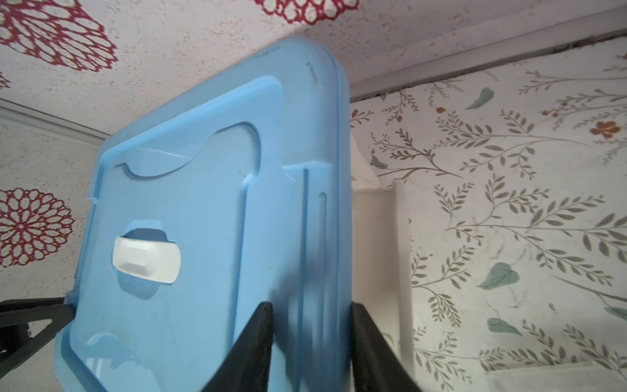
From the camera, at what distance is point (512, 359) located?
0.187 metres

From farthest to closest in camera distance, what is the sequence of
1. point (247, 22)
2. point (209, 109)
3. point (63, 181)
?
point (63, 181) → point (247, 22) → point (209, 109)

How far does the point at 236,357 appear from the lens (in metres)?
0.064

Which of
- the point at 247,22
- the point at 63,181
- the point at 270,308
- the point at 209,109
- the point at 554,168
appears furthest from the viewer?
the point at 63,181

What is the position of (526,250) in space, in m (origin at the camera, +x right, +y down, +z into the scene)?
(0.191, 0.050, 0.195)

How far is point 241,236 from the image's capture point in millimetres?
119

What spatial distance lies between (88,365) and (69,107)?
21.73 inches

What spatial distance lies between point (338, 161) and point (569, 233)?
228 mm

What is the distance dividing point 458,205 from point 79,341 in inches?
16.01

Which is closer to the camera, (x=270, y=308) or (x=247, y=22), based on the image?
(x=270, y=308)

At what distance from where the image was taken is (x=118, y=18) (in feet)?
0.893

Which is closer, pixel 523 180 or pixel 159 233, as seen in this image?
pixel 159 233

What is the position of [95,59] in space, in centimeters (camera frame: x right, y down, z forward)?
(-33.8, -19.2, 34.2)

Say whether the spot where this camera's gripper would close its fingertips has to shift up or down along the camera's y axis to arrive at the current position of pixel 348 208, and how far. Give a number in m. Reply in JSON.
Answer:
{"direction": "up", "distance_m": 0.043}

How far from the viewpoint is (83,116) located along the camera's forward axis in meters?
0.529

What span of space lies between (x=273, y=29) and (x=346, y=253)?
28.7 centimetres

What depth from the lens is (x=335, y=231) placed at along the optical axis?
0.288ft

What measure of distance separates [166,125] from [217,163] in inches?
3.22

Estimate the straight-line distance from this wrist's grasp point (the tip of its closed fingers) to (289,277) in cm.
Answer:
1.7

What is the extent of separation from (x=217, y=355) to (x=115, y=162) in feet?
0.776

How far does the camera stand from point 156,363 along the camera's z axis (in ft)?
0.473

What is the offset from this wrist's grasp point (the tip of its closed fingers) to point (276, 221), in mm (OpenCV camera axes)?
(-16, -37, 13)

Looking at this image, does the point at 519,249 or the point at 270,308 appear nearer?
the point at 270,308

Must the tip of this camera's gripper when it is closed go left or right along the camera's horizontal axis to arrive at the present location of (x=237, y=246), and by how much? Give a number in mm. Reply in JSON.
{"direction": "left", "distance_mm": 39}

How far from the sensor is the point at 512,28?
0.770ft

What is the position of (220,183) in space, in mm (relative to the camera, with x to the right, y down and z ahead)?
(-55, -4, 134)

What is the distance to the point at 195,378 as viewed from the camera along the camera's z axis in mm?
122
